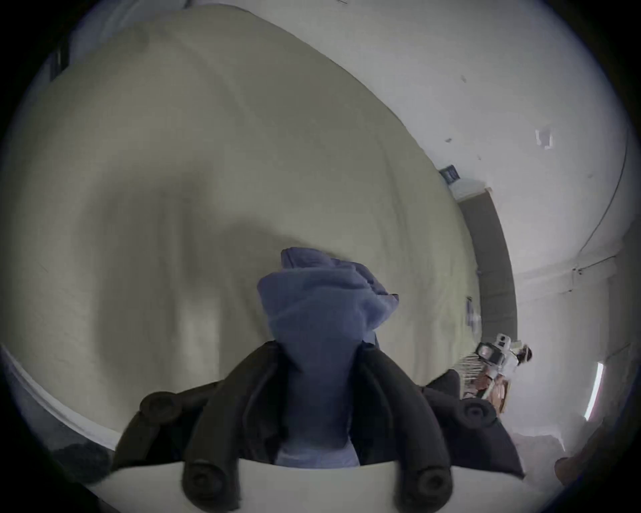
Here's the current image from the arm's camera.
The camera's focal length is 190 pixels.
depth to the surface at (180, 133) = 5 in
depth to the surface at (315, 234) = 9 in
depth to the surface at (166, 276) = 5 in
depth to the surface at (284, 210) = 8 in
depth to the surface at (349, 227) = 11 in
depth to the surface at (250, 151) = 7 in
